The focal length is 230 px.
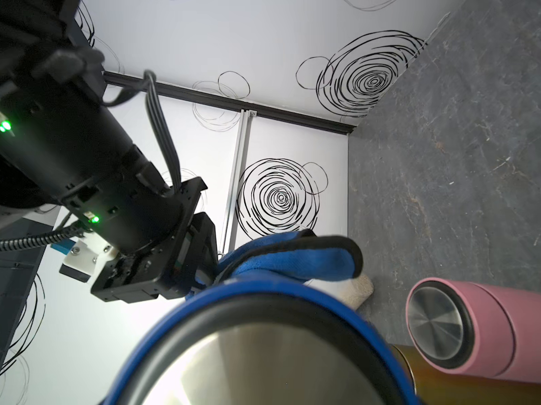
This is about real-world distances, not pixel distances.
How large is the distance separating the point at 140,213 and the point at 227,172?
0.682m

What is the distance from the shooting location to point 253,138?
87.9 cm

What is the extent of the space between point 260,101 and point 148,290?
84.8 centimetres

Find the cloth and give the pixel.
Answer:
(287, 255)

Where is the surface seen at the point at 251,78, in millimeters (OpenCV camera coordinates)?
(-69, -399, 783)

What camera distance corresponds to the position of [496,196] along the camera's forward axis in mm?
363

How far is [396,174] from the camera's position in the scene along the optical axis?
595 millimetres

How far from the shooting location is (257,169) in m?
0.848

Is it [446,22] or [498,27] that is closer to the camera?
[498,27]

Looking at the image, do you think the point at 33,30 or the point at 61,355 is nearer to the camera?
the point at 33,30

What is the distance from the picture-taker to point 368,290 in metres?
0.600

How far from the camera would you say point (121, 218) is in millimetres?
142

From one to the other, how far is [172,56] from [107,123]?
765 millimetres

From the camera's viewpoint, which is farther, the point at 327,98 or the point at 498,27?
the point at 327,98

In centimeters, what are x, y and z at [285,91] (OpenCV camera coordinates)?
(5.3, -37.0, 81.6)

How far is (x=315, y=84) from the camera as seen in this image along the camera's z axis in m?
0.773

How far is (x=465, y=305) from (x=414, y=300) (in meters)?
0.040

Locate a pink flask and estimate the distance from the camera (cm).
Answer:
(481, 326), 16.0 cm

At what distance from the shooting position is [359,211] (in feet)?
2.443
